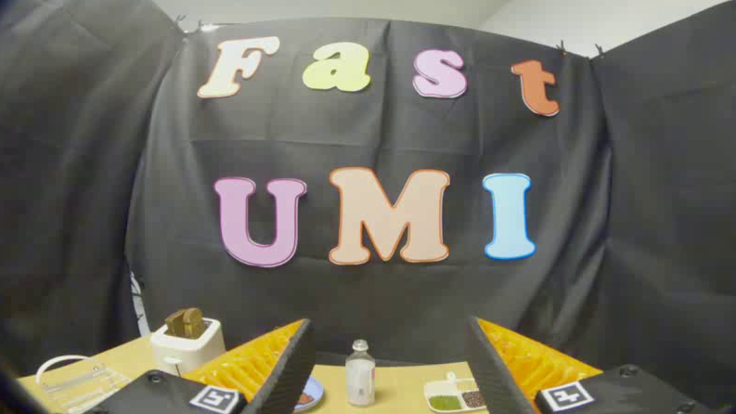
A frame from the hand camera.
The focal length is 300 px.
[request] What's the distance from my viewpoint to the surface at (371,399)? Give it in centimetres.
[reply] 52.1 cm
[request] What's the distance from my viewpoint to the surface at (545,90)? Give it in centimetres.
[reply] 101.5 cm
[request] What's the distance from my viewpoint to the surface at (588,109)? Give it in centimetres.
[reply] 96.6 cm
